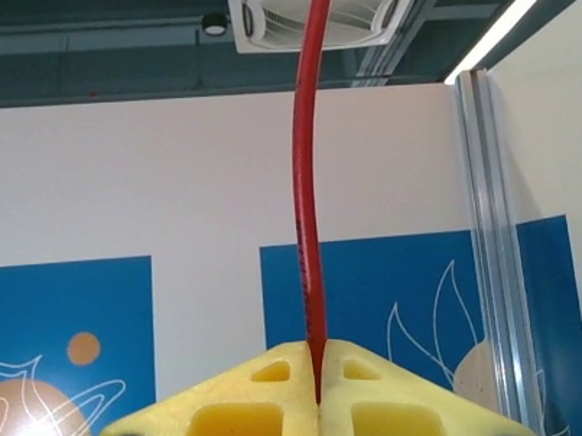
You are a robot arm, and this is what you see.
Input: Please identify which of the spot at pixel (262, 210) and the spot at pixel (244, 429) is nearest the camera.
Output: The spot at pixel (244, 429).
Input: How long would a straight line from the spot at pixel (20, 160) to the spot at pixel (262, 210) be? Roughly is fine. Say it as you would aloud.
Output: Twenty-nine centimetres.
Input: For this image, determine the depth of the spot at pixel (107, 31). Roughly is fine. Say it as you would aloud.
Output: Three hundred thirty-two centimetres.
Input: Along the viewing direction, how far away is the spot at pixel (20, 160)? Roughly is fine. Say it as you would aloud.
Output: Sixty-six centimetres.
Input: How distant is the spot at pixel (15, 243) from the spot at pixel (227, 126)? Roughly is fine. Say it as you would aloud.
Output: Twenty-seven centimetres.
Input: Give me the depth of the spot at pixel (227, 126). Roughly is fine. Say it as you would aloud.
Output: Sixty-eight centimetres.
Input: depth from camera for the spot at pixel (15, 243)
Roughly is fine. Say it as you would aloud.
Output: Sixty-five centimetres.
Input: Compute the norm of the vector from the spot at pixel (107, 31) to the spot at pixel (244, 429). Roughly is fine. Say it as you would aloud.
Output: Three hundred sixty centimetres.
